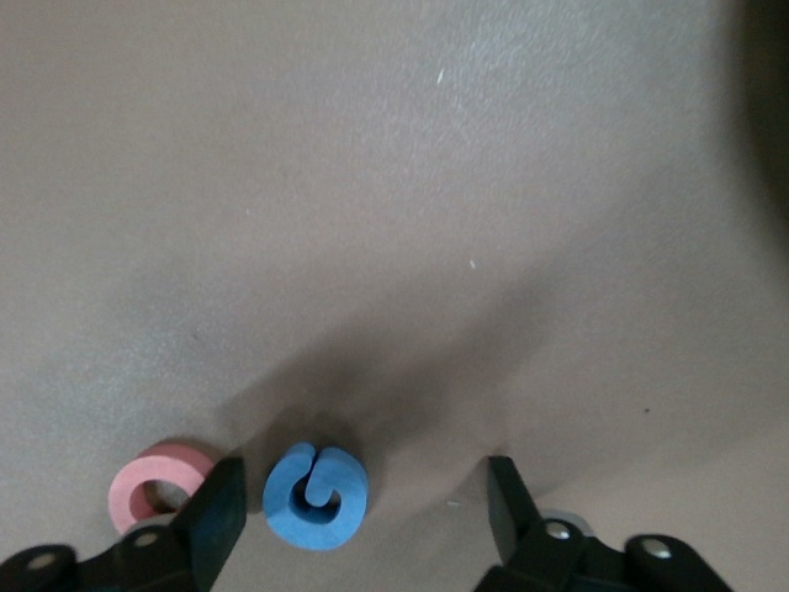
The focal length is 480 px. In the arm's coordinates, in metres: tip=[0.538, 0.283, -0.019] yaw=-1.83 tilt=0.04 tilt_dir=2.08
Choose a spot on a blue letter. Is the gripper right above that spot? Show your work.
Blue letter: pixel (314, 496)
Going straight down, the gripper lands at: (365, 471)
Error right in the picture ≈ -0.013 m
Error up in the picture ≈ 0.003 m
Picture right, in the arm's axes = (cos(yaw), sin(yaw)) = (cos(-1.83), sin(-1.83)) = (-0.256, -0.967)
Picture up, in the arm's axes = (-sin(yaw), cos(yaw)) = (0.967, -0.256)
Move = error right × picture right + error up × picture up = -0.013 × (-0.256, -0.967) + 0.003 × (0.967, -0.256) = (0.006, 0.012) m
New position = tip + move = (0.538, 0.283) + (0.006, 0.012) = (0.544, 0.295) m
Length of the move = √(0.006² + 0.012²) = 0.013 m
Lined up (within 0.02 m)? 0.013 < 0.02, so yes
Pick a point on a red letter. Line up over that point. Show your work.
Red letter: pixel (160, 486)
Going straight down, the gripper lands at: (365, 471)
Error right in the picture ≈ -0.065 m
Error up in the picture ≈ 0.002 m
Picture right, in the arm's axes = (cos(yaw), sin(yaw)) = (cos(-1.83), sin(-1.83)) = (-0.256, -0.967)
Picture up, in the arm's axes = (-sin(yaw), cos(yaw)) = (0.967, -0.256)
Move = error right × picture right + error up × picture up = -0.065 × (-0.256, -0.967) + 0.002 × (0.967, -0.256) = (0.019, 0.062) m
New position = tip + move = (0.538, 0.283) + (0.019, 0.062) = (0.557, 0.345) m
Length of the move = √(0.019² + 0.062²) = 0.065 m
Already lined up (within 0.02 m)? 0.065 ≥ 0.02, so no
